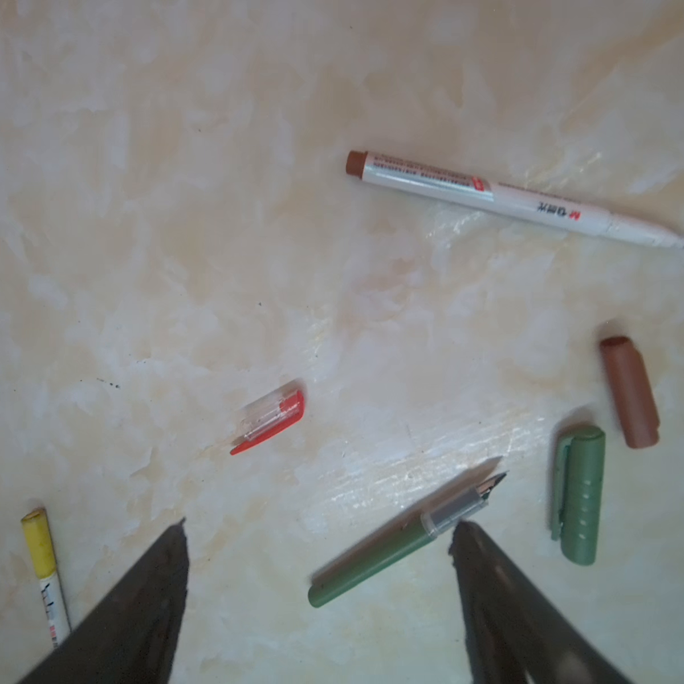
<question>With the camera looking straight north, which compass direction, east or west, leads from the green cap at (578, 459) toward the green pen at (434, 521)?</question>
<answer>west</answer>
<question>Suppose the picture is mirrored left-to-right. Is the green cap at (578, 459) then to the right or left of the white pen at (381, 169)?</question>
<answer>left</answer>
